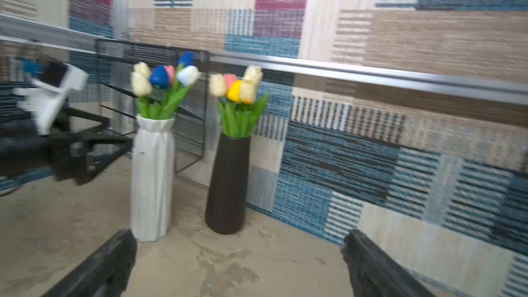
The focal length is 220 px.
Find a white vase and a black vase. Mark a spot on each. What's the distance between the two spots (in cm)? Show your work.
White vase: at (153, 141), depth ≈ 41.2 cm
Black vase: at (224, 216), depth ≈ 48.9 cm
Offset in the image plane ≈ 20.9 cm
Depth offset = 48.9 - 41.2 = 7.7 cm
Straight-line distance = √(offset in the image plane² + depth offset²) = √(20.9² + 7.7²) = 22.3 cm
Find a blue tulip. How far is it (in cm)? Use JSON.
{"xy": [160, 79], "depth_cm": 41.3}
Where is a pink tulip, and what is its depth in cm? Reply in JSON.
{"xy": [231, 78], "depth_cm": 46.2}
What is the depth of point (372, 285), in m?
0.081
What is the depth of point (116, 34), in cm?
78.0
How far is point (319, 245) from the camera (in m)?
0.508
